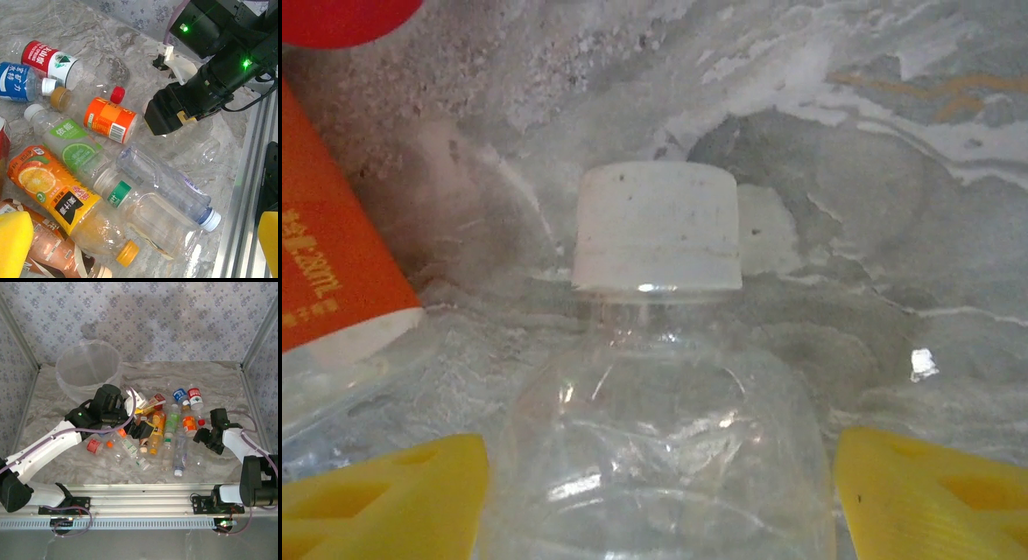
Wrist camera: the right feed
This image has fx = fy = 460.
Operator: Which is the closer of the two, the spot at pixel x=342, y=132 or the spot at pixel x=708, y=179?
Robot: The spot at pixel x=708, y=179.
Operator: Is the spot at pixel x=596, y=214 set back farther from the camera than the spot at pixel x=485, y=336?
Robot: nope
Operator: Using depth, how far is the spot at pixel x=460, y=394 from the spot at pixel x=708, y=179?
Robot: It comes to 89 millimeters.
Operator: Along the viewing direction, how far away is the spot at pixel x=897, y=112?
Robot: 88 millimeters from the camera.
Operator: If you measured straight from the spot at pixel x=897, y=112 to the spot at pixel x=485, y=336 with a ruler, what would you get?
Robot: Roughly 107 millimeters in a straight line.
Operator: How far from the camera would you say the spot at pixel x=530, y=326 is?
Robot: Looks like 114 millimeters.
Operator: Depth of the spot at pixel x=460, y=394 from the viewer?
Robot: About 123 millimeters.
